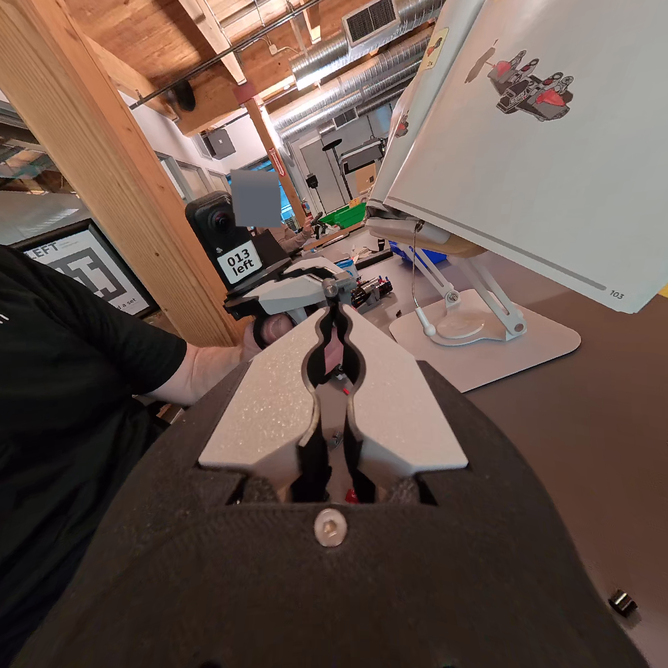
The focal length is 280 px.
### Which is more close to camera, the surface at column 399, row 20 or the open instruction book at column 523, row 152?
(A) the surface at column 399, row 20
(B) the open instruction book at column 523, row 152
(B)

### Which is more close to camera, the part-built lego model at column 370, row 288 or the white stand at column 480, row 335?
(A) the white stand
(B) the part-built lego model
(A)

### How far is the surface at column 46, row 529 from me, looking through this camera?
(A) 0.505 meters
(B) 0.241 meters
(B)

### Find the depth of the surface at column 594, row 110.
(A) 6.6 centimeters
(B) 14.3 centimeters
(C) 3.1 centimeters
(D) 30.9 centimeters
(B)

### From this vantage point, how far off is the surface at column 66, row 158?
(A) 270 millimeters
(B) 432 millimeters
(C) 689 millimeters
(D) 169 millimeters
(C)

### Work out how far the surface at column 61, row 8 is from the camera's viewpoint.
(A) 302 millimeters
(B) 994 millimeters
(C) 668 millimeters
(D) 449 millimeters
(C)

